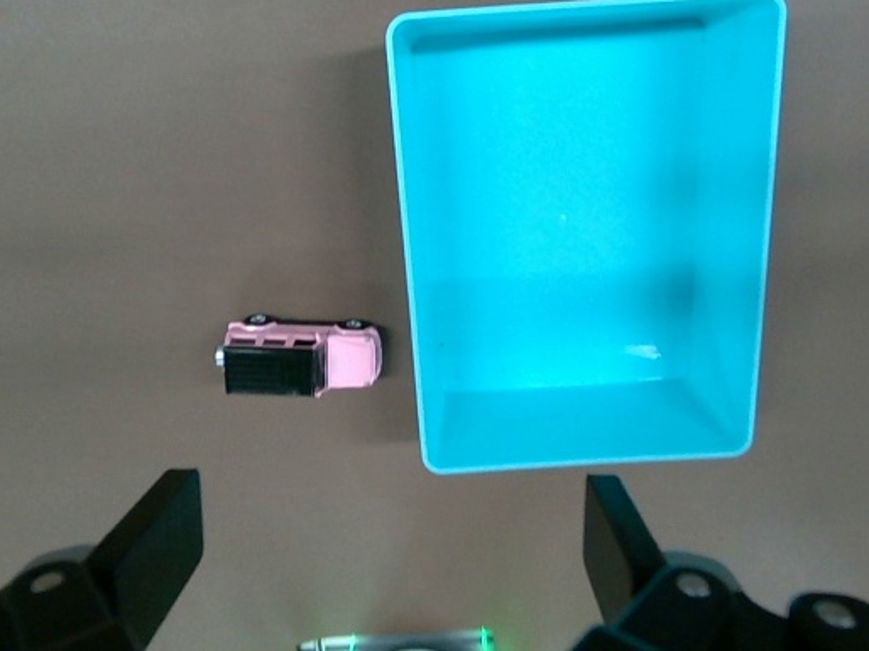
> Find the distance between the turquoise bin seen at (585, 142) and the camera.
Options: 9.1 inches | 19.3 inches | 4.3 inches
19.3 inches
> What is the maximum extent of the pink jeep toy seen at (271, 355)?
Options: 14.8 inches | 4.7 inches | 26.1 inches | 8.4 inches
4.7 inches
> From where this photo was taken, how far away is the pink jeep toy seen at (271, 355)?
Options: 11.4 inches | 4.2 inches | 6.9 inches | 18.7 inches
18.7 inches
